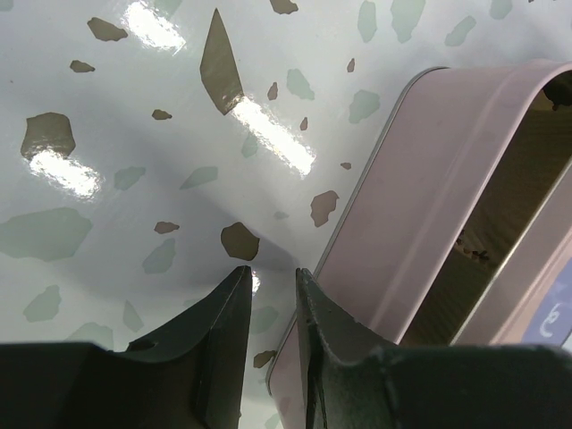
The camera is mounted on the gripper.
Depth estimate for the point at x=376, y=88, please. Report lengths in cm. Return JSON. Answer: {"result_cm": 14.2}
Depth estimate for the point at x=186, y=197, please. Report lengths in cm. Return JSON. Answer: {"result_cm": 13.2}
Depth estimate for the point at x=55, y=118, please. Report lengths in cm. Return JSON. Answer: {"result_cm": 11.0}
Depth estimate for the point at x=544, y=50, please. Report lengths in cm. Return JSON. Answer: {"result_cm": 16.3}
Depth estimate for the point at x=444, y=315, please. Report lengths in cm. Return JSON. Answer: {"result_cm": 15.3}
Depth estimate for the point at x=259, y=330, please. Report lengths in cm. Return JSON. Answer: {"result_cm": 16.3}
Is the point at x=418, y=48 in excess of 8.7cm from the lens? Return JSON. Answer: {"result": true}
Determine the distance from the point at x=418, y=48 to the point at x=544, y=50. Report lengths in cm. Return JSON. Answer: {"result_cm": 7.1}
